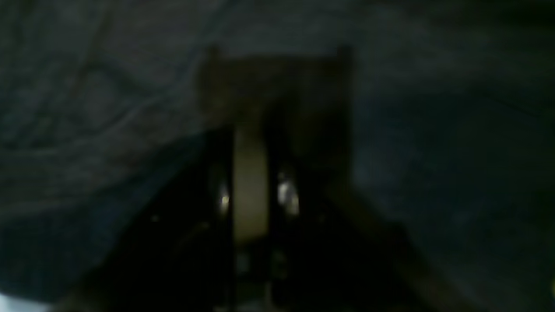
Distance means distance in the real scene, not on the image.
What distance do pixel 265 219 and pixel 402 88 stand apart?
0.219 ft

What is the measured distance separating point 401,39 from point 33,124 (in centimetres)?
10.7

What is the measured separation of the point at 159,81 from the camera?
0.114 metres

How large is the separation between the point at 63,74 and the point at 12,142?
23mm

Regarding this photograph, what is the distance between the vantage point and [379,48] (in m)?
0.129

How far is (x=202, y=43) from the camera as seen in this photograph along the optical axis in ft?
0.380

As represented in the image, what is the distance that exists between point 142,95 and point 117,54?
1.2cm

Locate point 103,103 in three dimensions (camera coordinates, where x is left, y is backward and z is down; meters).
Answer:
(0.047, -0.111, -0.014)

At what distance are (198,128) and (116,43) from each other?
31mm

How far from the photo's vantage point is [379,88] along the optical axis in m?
0.132

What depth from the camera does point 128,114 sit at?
0.112 meters

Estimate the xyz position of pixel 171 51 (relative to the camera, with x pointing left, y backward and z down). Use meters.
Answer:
(0.029, -0.114, -0.028)

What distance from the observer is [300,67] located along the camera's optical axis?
0.123 metres

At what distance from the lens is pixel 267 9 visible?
0.390ft

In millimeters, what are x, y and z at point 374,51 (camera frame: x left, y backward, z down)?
(-28, -129, -30)

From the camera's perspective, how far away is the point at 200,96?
0.378 ft

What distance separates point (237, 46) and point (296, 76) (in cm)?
1.9

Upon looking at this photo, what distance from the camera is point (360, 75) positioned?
0.129m
